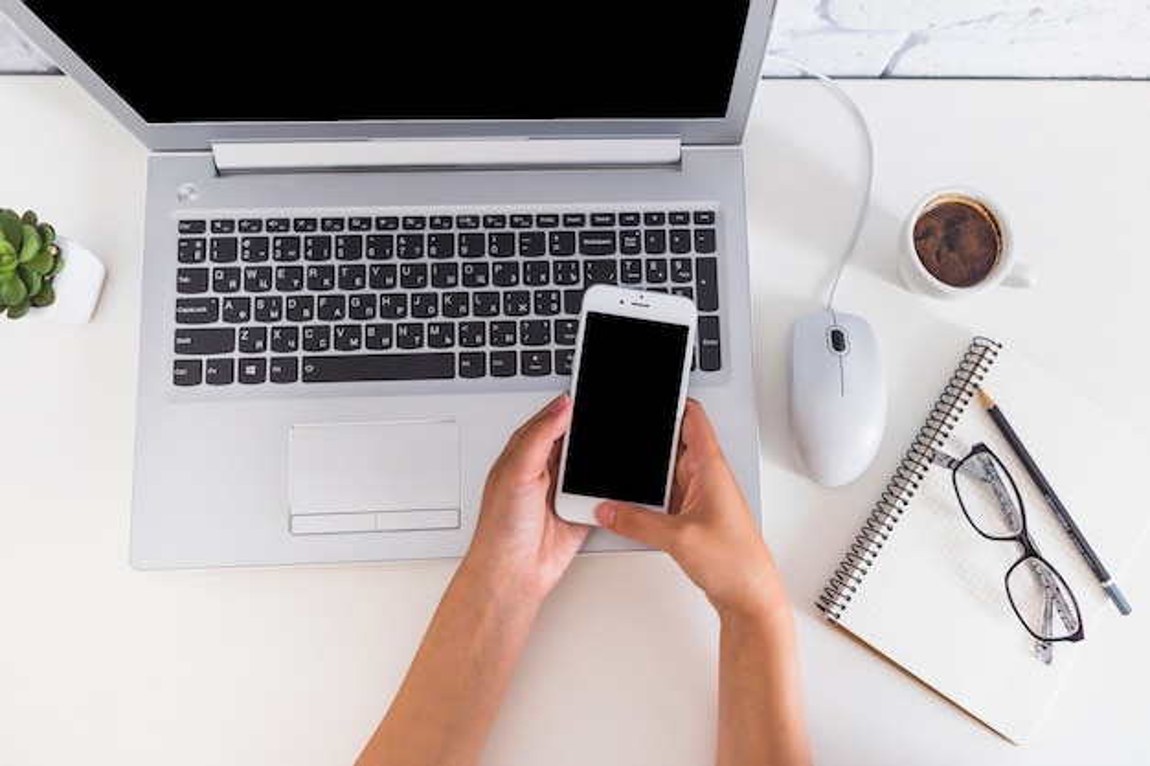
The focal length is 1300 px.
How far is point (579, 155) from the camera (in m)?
0.815
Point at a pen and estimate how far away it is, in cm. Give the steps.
Location: (1055, 504)
Opposite edges: (980, 386), (1127, 612)
Size in pixels = √((1127 − 980)² + (612 − 386)²) = 270 px
Real size ≈ 16.9 cm
Distance from the camera = focal length × real size ÷ size in pixels = 1300 × 16.9 ÷ 270 = 81.4 cm
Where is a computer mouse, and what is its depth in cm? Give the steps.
Location: (834, 395)
Opposite edges: (833, 311), (838, 485)
Size in pixels = √((838 − 833)² + (485 − 311)²) = 174 px
Real size ≈ 10.8 cm
Distance from the camera = focal length × real size ÷ size in pixels = 1300 × 10.8 ÷ 174 = 80.7 cm
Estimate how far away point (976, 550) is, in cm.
82.0
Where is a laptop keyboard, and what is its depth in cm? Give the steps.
Location: (423, 292)
Opposite edges: (177, 311), (717, 267)
Size in pixels = √((717 − 177)² + (311 − 267)²) = 542 px
Real size ≈ 34.0 cm
Distance from the camera = focal length × real size ÷ size in pixels = 1300 × 34.0 ÷ 542 = 81.5 cm
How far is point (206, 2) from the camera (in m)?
0.690
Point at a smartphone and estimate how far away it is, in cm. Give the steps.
Location: (625, 399)
Opposite edges: (596, 522), (645, 292)
Size in pixels = √((645 − 596)² + (522 − 292)²) = 235 px
Real size ≈ 14.4 cm
Distance from the camera = focal length × real size ÷ size in pixels = 1300 × 14.4 ÷ 235 = 79.7 cm
